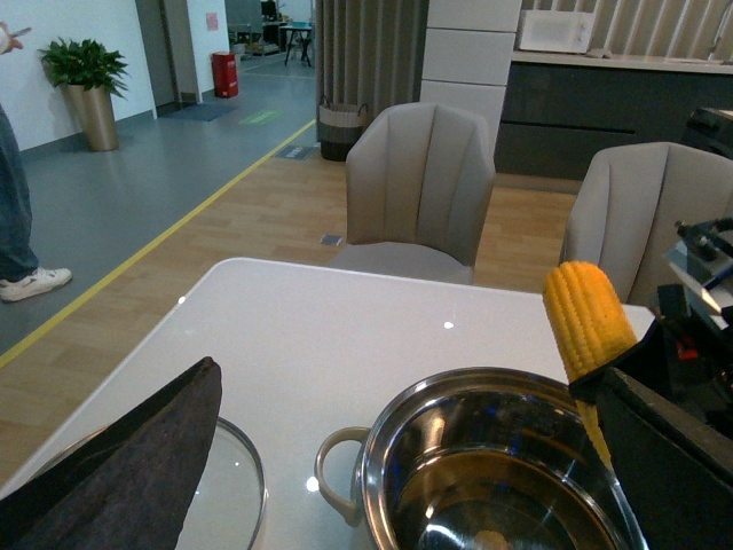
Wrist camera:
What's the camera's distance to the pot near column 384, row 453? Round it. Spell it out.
thirty-five centimetres
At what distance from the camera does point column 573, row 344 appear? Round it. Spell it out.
twenty-seven centimetres
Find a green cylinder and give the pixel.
no green cylinder in this image
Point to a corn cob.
column 586, row 313
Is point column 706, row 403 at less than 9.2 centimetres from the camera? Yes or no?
no
